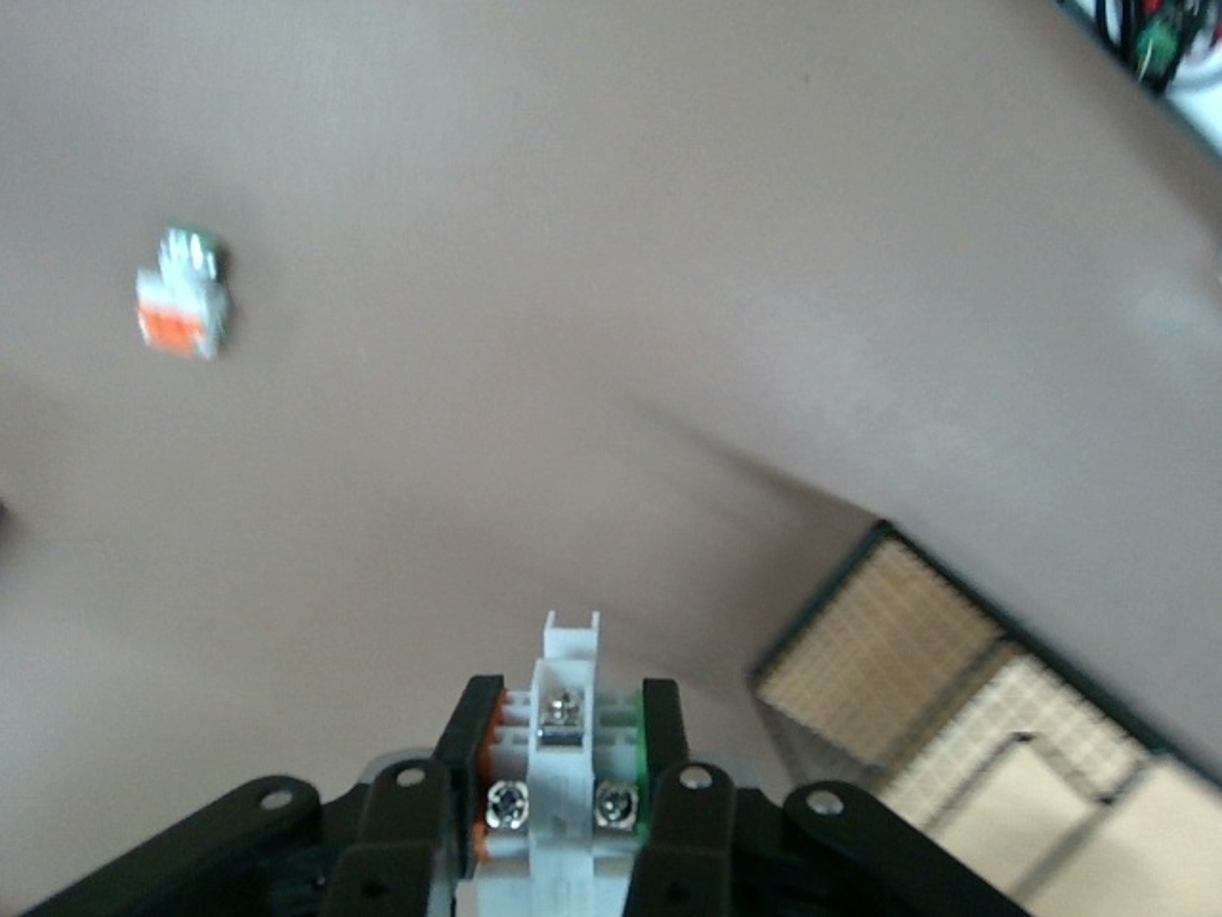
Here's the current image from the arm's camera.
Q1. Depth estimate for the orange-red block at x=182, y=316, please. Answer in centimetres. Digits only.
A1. 41.2

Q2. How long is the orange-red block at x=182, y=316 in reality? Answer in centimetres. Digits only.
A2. 7.1

